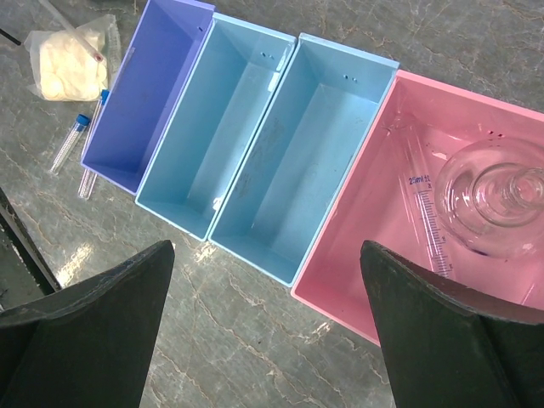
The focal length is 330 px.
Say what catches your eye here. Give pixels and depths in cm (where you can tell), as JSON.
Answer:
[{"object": "graduated glass tube", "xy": [425, 212]}, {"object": "pink bin", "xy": [382, 229], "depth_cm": 27.8}, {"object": "glass flask", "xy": [497, 200]}]

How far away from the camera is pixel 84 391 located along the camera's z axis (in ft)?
0.259

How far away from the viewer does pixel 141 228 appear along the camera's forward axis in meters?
0.361

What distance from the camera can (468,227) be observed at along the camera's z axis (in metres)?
0.214

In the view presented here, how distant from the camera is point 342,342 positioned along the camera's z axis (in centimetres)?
28.6

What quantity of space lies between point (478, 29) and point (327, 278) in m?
0.240

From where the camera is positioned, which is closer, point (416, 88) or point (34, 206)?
point (416, 88)

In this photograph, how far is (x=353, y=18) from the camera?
303mm

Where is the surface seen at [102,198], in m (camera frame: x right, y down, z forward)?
(-0.194, -0.007, 0.382)

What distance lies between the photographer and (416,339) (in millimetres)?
95

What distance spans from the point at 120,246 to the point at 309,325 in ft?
0.733

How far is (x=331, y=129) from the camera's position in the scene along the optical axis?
298mm

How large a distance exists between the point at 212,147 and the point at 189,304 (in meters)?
0.161

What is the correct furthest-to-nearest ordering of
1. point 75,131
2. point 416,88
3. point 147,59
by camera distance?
point 75,131
point 147,59
point 416,88

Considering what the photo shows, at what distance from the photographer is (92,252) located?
381mm

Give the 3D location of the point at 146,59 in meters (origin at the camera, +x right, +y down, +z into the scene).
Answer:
(-0.116, -0.137, 0.311)

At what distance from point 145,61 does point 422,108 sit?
24.7 cm

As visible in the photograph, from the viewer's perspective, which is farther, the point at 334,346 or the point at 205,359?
the point at 205,359
